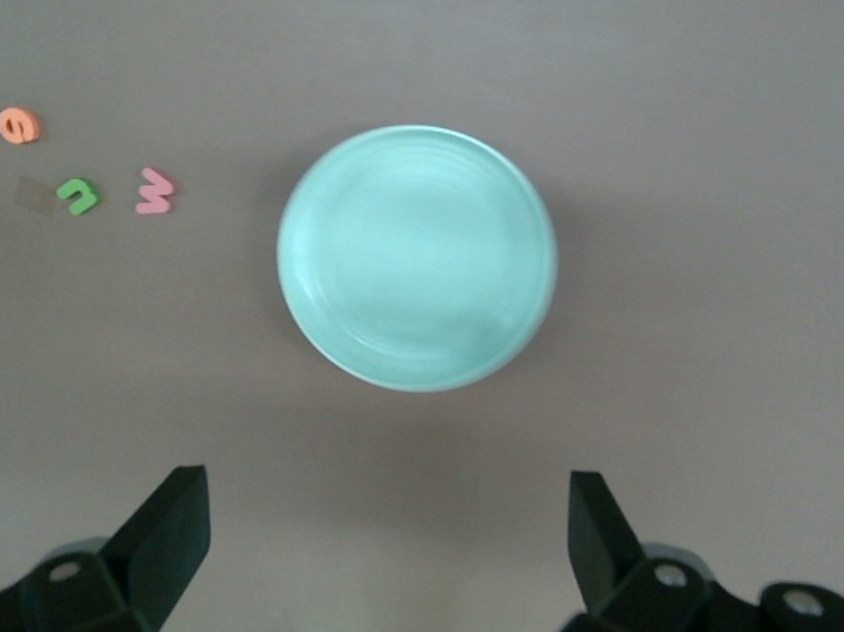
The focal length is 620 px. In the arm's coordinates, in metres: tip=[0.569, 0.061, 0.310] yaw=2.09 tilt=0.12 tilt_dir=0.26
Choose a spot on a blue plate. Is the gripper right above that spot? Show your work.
Blue plate: at (418, 254)
Where the gripper would land: (428, 245)
Offset right in the image ≈ -0.008 m
Offset up in the image ≈ -0.007 m
Image right, in the arm's axes = (cos(yaw), sin(yaw)) = (cos(2.09), sin(2.09)) = (-0.496, 0.868)
Image up, in the arm's axes = (-sin(yaw), cos(yaw)) = (-0.868, -0.496)
Move = offset right * image right + offset up * image up = -0.008 * (-0.496, 0.868) + (-0.007) * (-0.868, -0.496) = (0.010, -0.003) m
New position = tip + move = (0.569, 0.061) + (0.010, -0.003) = (0.579, 0.058) m
Distance to move = sqrt(0.010^2 + (-0.003)^2) = 0.010 m
Lined up (within 0.02 m)? 0.010 < 0.02, so yes
